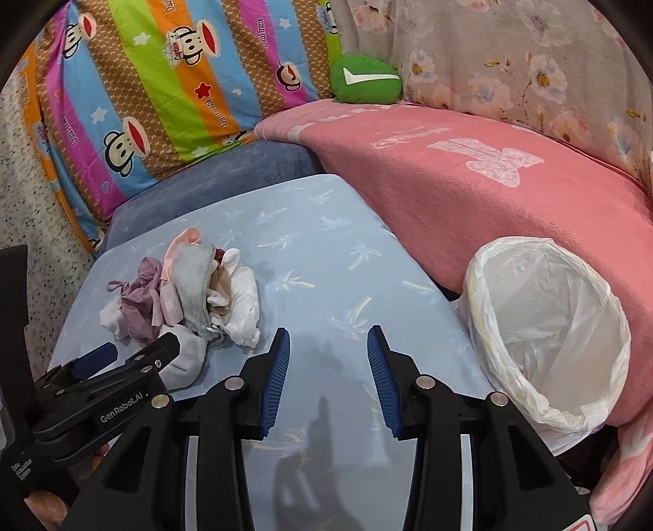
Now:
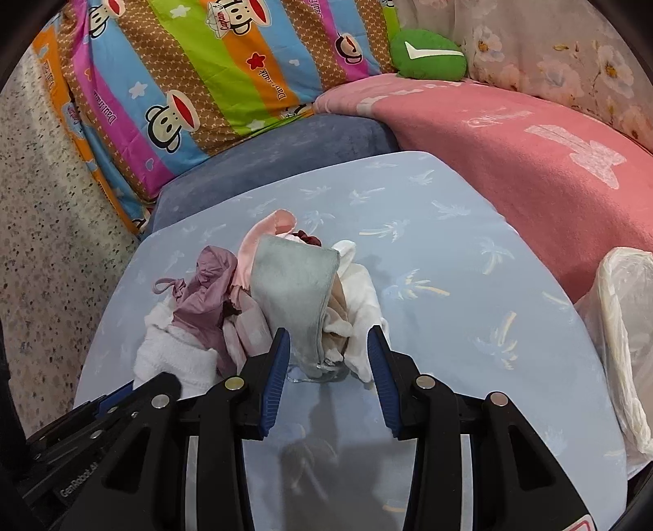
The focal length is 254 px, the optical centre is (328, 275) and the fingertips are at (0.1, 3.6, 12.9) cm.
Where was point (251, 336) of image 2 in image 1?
[166, 305]
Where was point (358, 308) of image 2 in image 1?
[239, 295]
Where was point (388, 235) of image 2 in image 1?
[279, 245]
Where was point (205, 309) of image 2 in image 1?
[143, 300]
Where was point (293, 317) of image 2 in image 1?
[189, 290]
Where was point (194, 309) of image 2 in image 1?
[136, 299]
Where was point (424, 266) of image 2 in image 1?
[301, 266]
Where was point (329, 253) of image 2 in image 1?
[209, 247]
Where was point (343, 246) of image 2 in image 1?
[230, 252]
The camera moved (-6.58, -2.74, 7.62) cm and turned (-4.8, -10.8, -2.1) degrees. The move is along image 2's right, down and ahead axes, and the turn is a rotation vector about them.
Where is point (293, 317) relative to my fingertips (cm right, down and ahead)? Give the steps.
Match in image 1: (189, 290)
Lens distortion: too large to triangulate
Depth ≈ 15.4 cm
Right of the camera = (x - centre x) · depth / focal length = (293 - 328) · 15.4 / 254 = -2.1 cm
Down from the camera = (y - centre y) · depth / focal length = (317 - 275) · 15.4 / 254 = 2.5 cm
From the fingertips = (right, down, depth) - fingertips = (-2.1, 2.5, 15.4) - (0.1, 3.6, 12.9) = (-2.2, -1.1, 2.5) cm
Is that point where the fingertips would close? no
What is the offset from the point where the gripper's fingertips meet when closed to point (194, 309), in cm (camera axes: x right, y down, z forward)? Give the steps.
Match in image 1: (136, 299)
Lens distortion: significant, but it mostly cancels in the depth
With the camera's turn undone = (136, 299) rotated by (4.8, 10.8, 2.1) degrees = (203, 271)
Parallax in y = 271 - 309 = -38 px
Pixels from centre = 271 - 275 = -4 px
Depth = (focal length · move down - pixels from centre · move ahead) / parallax = (254 · (-2.74) - (-4) · 7.62) / (-38) = (-695.96 - (-30.48)) / (-38) = -665.48 / (-38) = 17.5 cm
Right of the camera ≈ -10.3 cm
Down from the camera ≈ 2.6 cm
From the fingertips = (right, down, depth) - fingertips = (-10.3, 2.6, 17.5) - (0.1, 3.6, 12.9) = (-10.4, -1.0, 4.6) cm
Is that point where the fingertips would close? no
